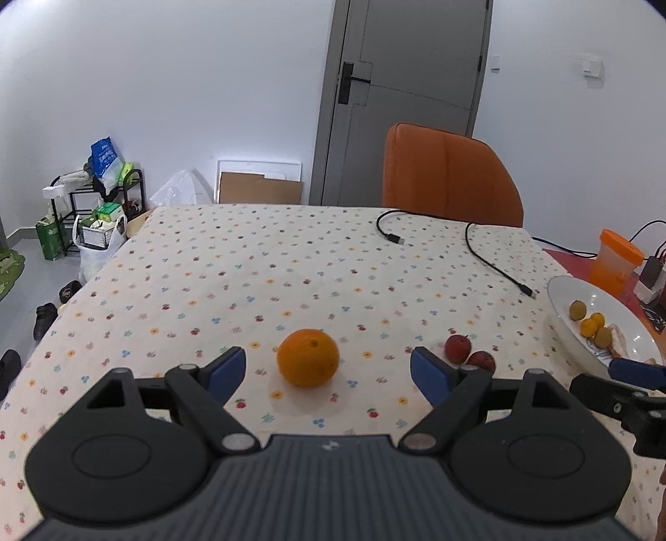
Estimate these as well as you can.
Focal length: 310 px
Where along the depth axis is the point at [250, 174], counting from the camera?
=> It's roughly 153.6 cm from the lens.
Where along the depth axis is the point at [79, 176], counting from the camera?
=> It's roughly 126.5 cm from the lens.
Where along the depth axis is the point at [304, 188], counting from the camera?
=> It's roughly 167.8 cm from the lens.
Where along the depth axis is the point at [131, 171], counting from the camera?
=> It's roughly 136.8 cm from the lens.
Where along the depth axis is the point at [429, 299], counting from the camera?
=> It's roughly 31.8 cm from the lens.
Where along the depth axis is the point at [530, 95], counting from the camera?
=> It's roughly 102.1 cm from the lens.
